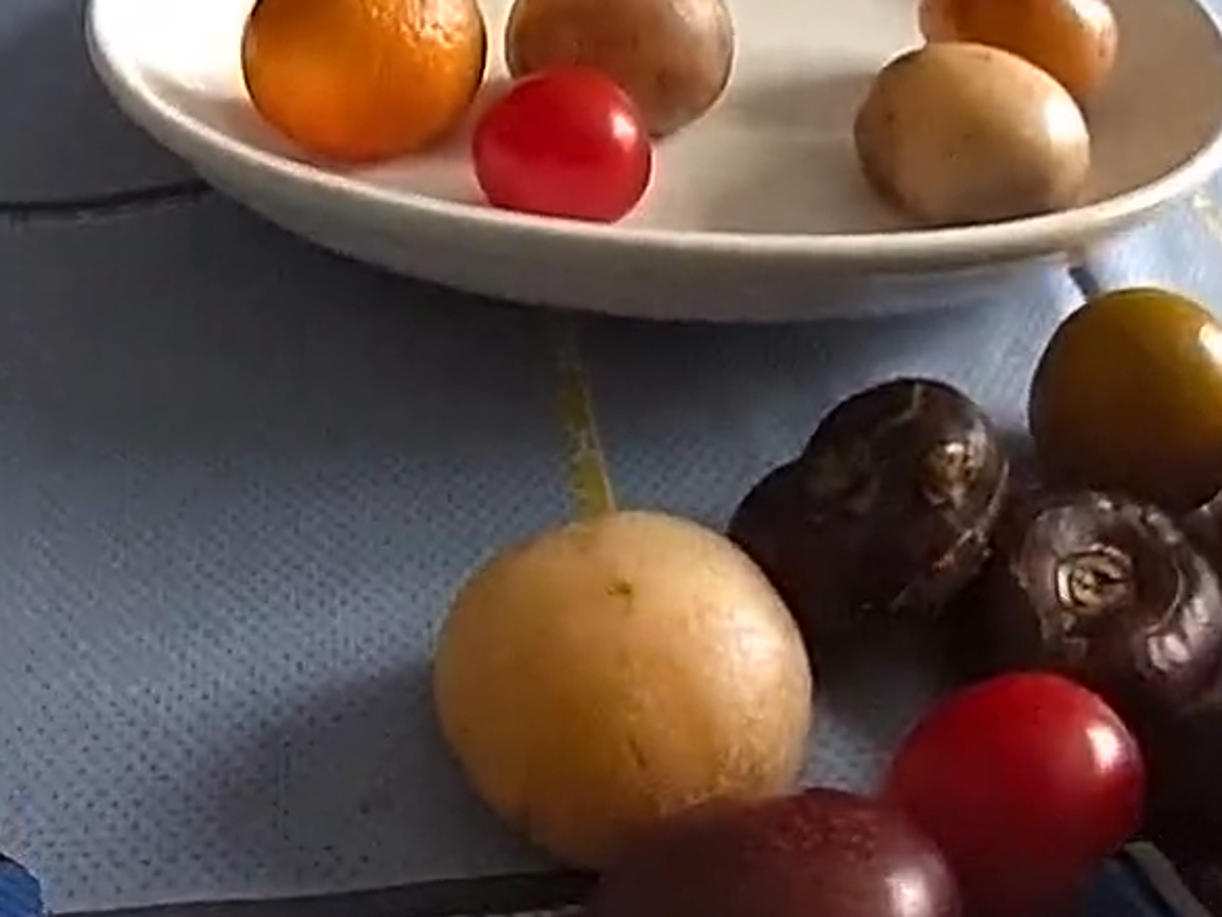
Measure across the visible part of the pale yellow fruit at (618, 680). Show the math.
True size ≈ 4.3 cm
Edge pixels: (449, 750), (786, 611)
Size in the image = sqrt((786 - 449)^2 + (750 - 611)^2) = 365 px
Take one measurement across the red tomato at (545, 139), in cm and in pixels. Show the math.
True size ≈ 3.1 cm
Edge pixels: (474, 132), (653, 151)
Size in the image = sqrt((653 - 474)^2 + (151 - 132)^2) = 180 px
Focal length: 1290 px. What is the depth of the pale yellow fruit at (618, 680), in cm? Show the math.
Distance from the camera = focal length * true size / size in the image = 1290 * 4.3 / 365 = 15.2 cm
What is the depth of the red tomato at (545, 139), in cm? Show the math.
Distance from the camera = focal length * true size / size in the image = 1290 * 3.1 / 180 = 22.2 cm
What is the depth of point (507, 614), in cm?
15.0
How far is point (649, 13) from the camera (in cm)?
23.4
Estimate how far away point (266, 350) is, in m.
0.223
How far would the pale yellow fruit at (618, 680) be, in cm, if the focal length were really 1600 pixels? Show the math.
Distance from the camera = focal length * true size / size in the image = 1600 * 4.3 / 365 = 18.8 cm
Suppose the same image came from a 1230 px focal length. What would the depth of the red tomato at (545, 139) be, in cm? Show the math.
Distance from the camera = focal length * true size / size in the image = 1230 * 3.1 / 180 = 21.2 cm
